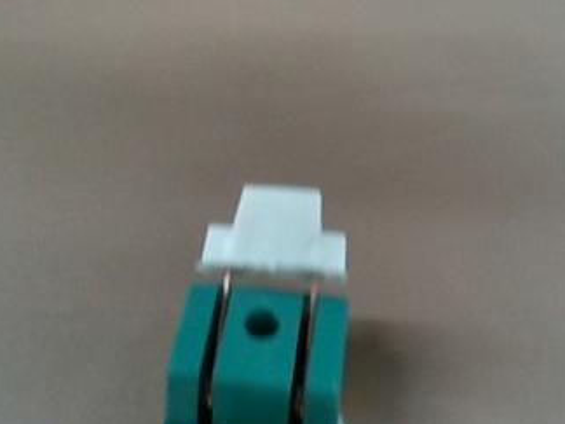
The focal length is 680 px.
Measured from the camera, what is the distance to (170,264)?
0.776 feet

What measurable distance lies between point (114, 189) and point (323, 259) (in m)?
0.117

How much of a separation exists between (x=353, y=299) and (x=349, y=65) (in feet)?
0.441

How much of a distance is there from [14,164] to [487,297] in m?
0.185

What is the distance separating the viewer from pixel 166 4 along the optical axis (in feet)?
1.153

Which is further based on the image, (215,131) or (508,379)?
(215,131)

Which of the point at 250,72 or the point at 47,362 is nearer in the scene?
the point at 47,362

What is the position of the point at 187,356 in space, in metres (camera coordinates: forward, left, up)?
(0.156, 0.022, -0.034)

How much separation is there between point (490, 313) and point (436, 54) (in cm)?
15.0

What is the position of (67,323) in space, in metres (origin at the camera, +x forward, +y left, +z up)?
(0.218, 0.070, -0.036)

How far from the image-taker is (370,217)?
0.254 metres

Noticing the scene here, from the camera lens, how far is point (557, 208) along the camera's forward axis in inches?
10.20

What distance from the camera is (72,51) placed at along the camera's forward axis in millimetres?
322

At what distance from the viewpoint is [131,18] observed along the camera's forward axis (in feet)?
1.121

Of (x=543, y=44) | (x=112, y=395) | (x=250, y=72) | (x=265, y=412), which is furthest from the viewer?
(x=543, y=44)

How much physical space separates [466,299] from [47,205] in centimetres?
15.6

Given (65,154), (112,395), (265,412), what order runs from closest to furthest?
(265,412) < (112,395) < (65,154)

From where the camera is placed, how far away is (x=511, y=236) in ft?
0.815

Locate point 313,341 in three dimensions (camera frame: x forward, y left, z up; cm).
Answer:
(16.0, -0.7, -3.1)

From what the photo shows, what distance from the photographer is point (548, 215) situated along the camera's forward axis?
257 mm

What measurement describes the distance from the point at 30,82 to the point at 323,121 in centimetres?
13.0

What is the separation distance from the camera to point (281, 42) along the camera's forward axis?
33.1 centimetres

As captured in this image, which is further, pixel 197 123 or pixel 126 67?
pixel 126 67
